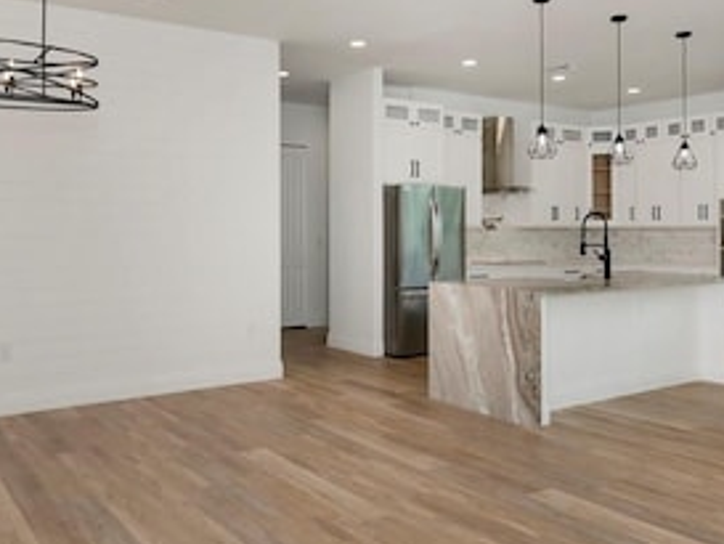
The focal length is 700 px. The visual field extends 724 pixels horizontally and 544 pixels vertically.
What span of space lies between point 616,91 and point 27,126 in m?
6.62

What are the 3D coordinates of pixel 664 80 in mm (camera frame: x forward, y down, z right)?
(7925, -2144, 3322)

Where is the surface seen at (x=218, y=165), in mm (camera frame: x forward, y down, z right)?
(5879, -923, -1257)

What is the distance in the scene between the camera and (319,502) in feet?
11.2

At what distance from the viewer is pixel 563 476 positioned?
12.7 ft

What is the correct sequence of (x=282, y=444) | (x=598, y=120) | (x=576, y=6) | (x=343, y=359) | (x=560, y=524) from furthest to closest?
(x=598, y=120)
(x=343, y=359)
(x=576, y=6)
(x=282, y=444)
(x=560, y=524)

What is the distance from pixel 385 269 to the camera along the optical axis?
287 inches

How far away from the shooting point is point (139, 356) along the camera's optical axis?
5523mm

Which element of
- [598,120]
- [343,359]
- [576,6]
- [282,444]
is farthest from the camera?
[598,120]

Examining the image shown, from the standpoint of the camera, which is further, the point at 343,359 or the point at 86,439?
the point at 343,359

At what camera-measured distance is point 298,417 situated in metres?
4.93

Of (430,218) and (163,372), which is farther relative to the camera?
(430,218)

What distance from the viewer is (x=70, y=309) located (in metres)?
5.19

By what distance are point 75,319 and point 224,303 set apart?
4.13 ft

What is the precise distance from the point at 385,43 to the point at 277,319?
2.69 m

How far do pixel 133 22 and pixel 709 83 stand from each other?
6427 mm

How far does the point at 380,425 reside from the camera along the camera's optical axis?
4.74m

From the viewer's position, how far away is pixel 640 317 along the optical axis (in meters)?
5.87

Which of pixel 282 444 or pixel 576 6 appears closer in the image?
pixel 282 444

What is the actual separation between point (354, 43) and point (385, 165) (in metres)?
1.49

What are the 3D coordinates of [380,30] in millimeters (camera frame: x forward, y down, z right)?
(5791, -2043, 133)

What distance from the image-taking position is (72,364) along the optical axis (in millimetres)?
5217

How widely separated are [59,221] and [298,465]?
8.87 feet
